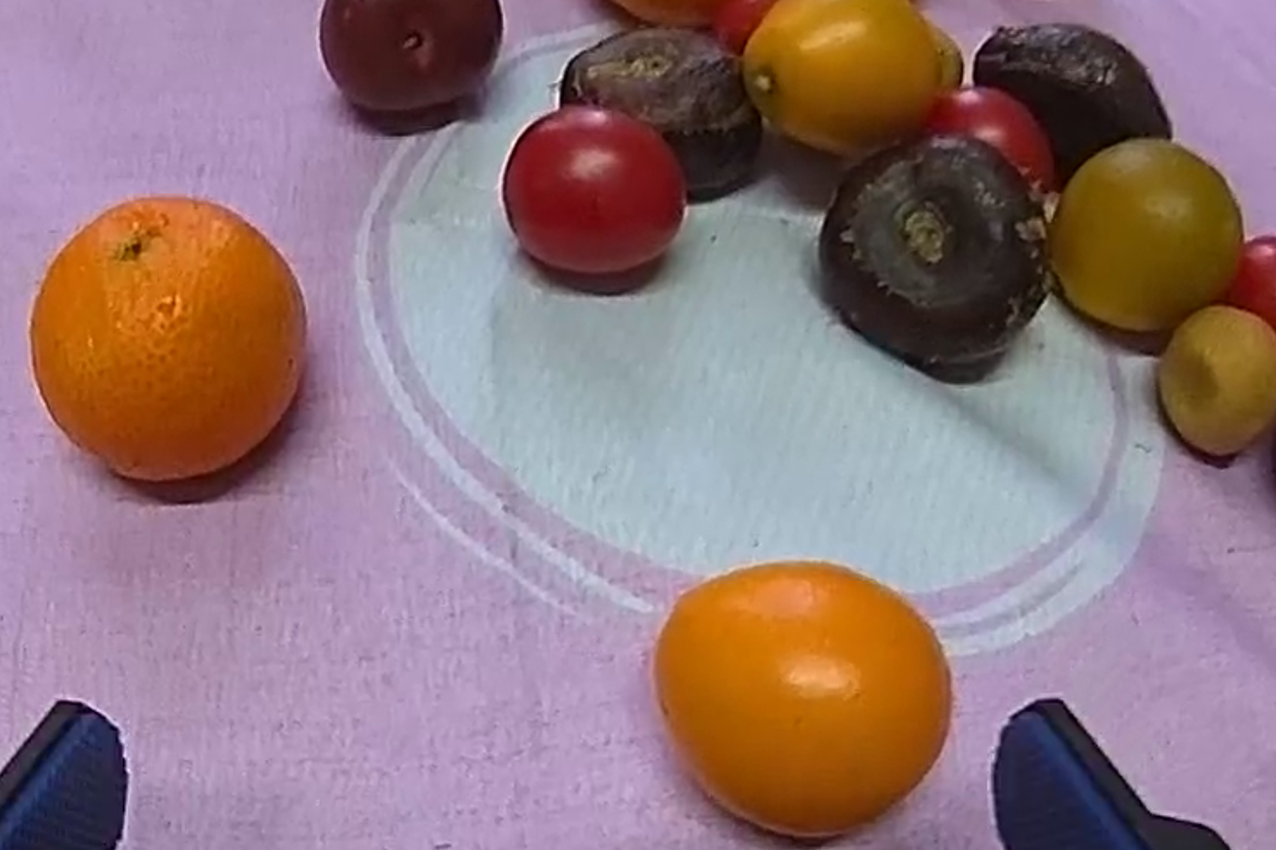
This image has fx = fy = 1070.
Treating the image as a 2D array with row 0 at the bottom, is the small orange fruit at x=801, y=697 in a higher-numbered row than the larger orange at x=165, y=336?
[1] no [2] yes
[1]
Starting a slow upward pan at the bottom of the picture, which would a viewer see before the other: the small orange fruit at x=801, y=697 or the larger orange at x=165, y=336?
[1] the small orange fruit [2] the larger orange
[1]
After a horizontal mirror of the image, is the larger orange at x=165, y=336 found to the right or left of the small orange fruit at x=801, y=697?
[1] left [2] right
[2]
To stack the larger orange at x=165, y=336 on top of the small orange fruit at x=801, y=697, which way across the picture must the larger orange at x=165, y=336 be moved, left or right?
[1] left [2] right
[2]
